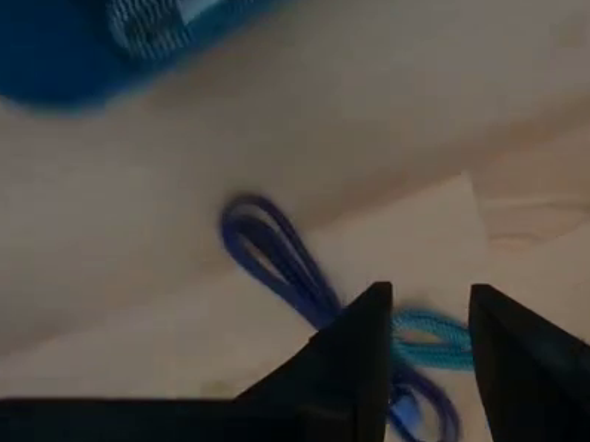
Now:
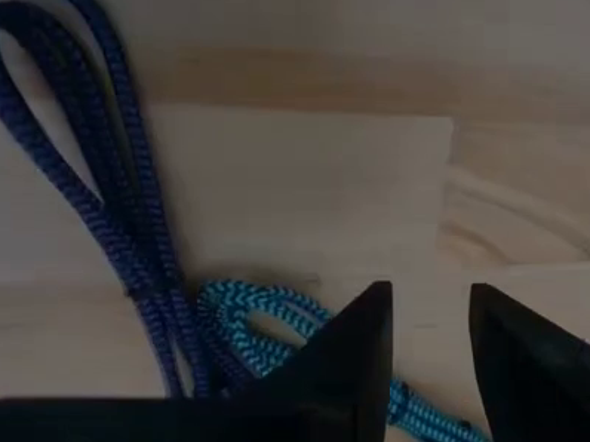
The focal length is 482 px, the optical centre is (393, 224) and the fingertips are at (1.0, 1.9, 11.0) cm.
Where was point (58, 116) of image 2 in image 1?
[269, 262]
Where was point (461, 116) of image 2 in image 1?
[470, 169]
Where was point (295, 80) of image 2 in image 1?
[372, 191]
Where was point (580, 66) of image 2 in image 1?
[526, 107]
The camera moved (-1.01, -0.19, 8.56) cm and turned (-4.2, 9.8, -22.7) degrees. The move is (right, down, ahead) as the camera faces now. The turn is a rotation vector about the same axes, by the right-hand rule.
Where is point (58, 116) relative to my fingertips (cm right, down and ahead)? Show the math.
Same point in image 1: (269, 262)
Lens distortion: small
With the camera's turn undone = (269, 262) rotated by (4.2, -9.8, 22.7) degrees = (180, 158)
Parallax in x = 180 − 58 = 122 px
Pixels from centre = 180 − 393 = -213 px
Depth = (focal length × move right − pixels from centre × move ahead) / parallax = (482 × (-1.01) − (-213) × 8.56) / 122 = (-486.82 − (-1823.28)) / 122 = 1336.46 / 122 = 11.0 cm
Right of the camera = (x − centre x) × depth / focal length = (58 − 393) × 11.0 / 482 = -7.6 cm
Down from the camera = (y − centre y) × depth / focal length = (116 − 224) × 11.0 / 482 = -2.5 cm
Offset = (right, down, depth) − fingertips = (-7.6, -2.5, 11.0) − (1.0, 1.9, 11.0) = (-8.6, -4.4, 0.0) cm
Would the fingertips close on that exact spot? no
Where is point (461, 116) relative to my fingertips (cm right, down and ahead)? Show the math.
Same point in image 1: (470, 169)
Lens distortion: small
With the camera's turn undone = (470, 169) rotated by (4.2, -9.8, 22.7) degrees = (411, 153)
Parallax in x = 411 − 461 = -50 px
Pixels from centre = 411 − 393 = 18 px
Depth = (focal length × move right − pixels from centre × move ahead) / parallax = (482 × (-1.01) − 18 × 8.56) / (-50) = (-486.82 − 154.08) / (-50) = -640.9 / (-50) = 12.8 cm
Right of the camera = (x − centre x) × depth / focal length = (461 − 393) × 12.8 / 482 = 1.8 cm
Down from the camera = (y − centre y) × depth / focal length = (116 − 224) × 12.8 / 482 = -2.9 cm
Offset = (right, down, depth) − fingertips = (1.8, -2.9, 12.8) − (1.0, 1.9, 11.0) = (0.8, -4.8, 1.8) cm
Would the fingertips close on that exact spot? no
